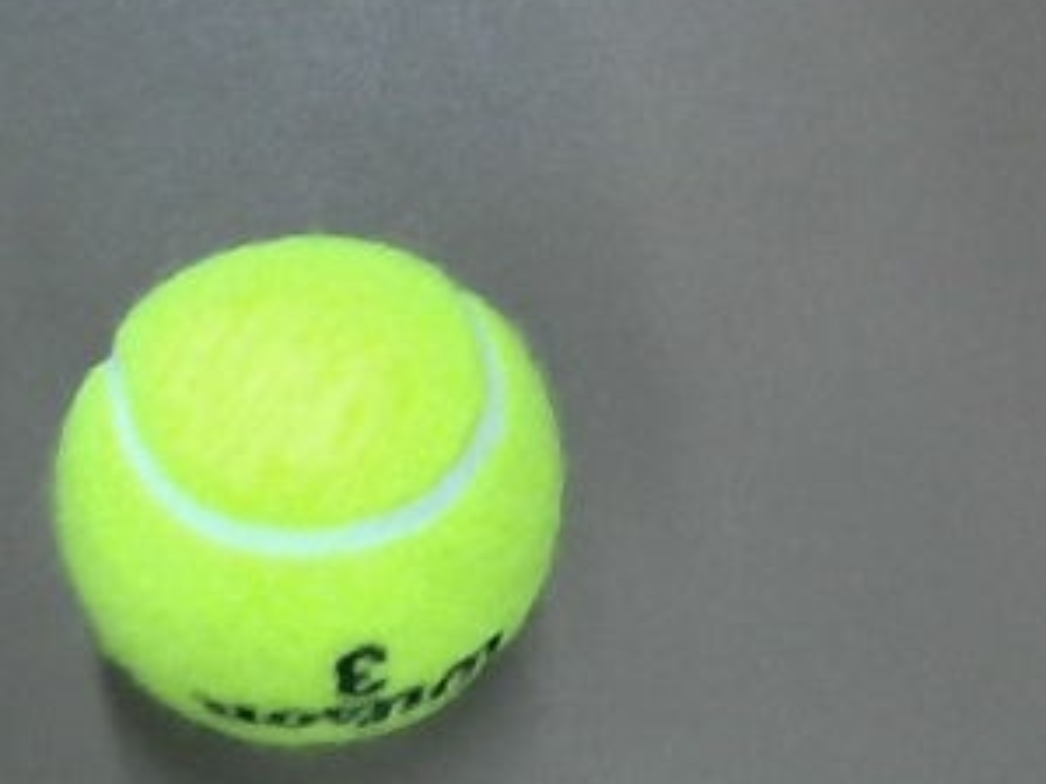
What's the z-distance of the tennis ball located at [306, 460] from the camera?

0.195 m.

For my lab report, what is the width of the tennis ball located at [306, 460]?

0.062 m.

